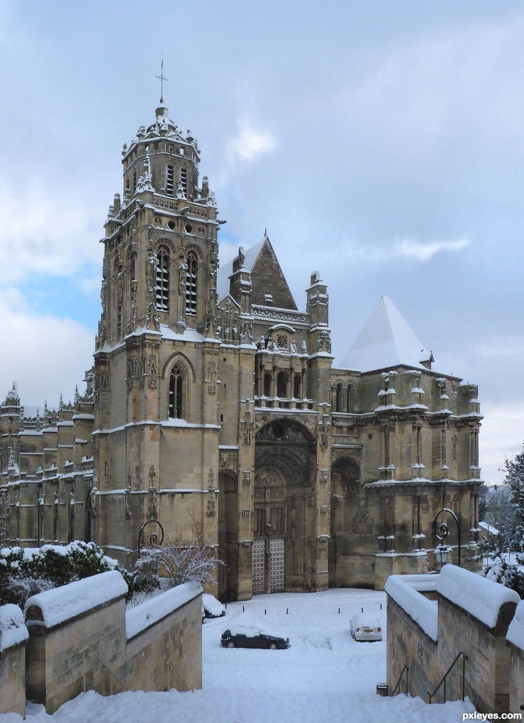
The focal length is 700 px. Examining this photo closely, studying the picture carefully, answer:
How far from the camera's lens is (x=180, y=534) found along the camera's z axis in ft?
127

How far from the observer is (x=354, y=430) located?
168ft

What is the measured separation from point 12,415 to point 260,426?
3817 centimetres

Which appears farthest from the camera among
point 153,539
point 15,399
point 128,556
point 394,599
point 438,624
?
point 15,399

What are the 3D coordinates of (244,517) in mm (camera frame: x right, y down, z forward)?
(-1076, 9701, 43562)

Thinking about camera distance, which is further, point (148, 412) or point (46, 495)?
point (46, 495)

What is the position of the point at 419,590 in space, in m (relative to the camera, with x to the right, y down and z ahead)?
(5.45, 7.92, 24.16)

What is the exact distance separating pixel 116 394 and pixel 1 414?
123 feet

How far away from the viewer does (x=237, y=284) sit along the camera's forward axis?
154 ft

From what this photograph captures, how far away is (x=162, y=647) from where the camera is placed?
62.5 feet

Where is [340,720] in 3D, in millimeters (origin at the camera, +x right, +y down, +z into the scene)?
(1574, 7175, 13992)

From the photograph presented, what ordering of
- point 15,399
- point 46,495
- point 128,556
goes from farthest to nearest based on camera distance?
point 15,399 > point 46,495 > point 128,556

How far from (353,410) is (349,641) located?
21897mm

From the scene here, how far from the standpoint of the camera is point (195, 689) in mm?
22422

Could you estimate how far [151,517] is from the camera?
38625 mm

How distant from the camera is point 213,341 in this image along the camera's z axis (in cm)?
4216

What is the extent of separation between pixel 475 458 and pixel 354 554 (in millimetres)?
12534

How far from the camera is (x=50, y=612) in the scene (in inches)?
472

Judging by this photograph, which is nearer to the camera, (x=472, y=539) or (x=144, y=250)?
(x=144, y=250)

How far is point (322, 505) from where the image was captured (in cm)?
4738

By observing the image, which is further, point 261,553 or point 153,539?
point 261,553

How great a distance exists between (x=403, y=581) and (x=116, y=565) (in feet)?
32.5

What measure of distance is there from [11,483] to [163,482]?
35.9m
